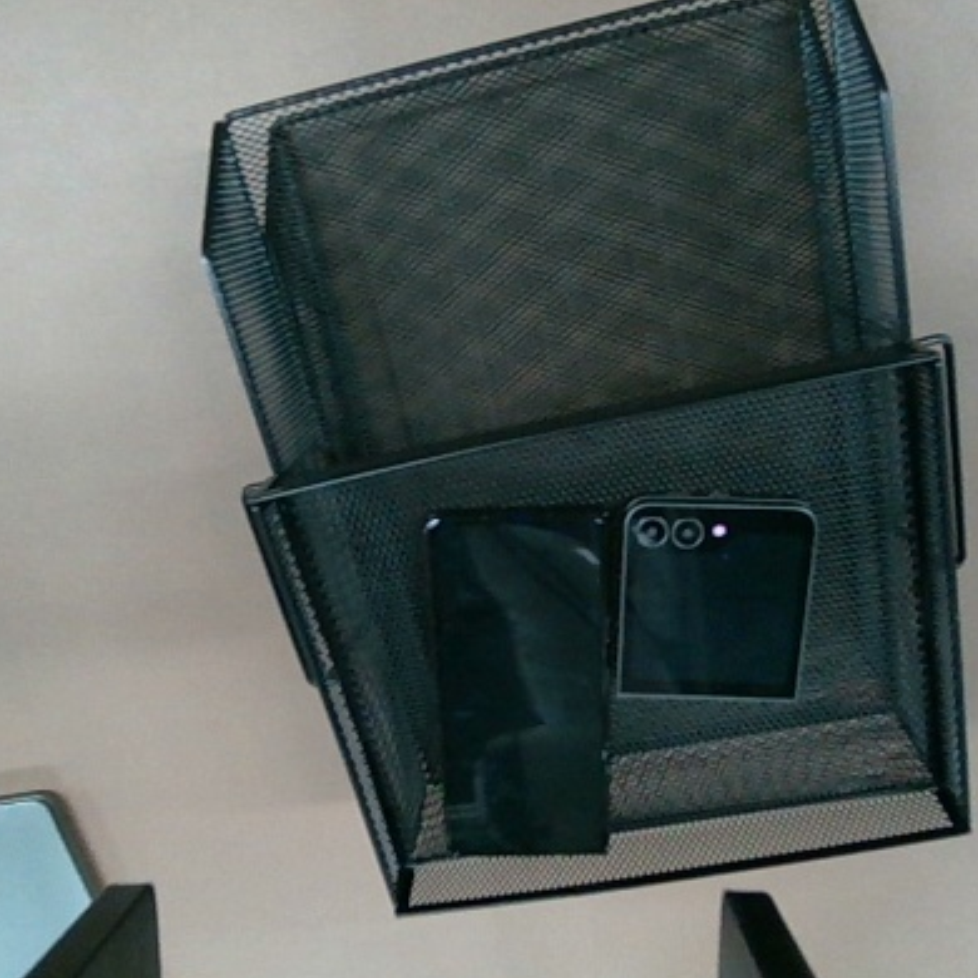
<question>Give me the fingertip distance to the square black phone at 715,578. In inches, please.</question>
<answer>9.0in</answer>
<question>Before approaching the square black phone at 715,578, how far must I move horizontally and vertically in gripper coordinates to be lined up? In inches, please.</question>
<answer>right: 3.5in; up: 1.2in</answer>
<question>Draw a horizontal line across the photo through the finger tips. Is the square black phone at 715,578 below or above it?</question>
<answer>above</answer>
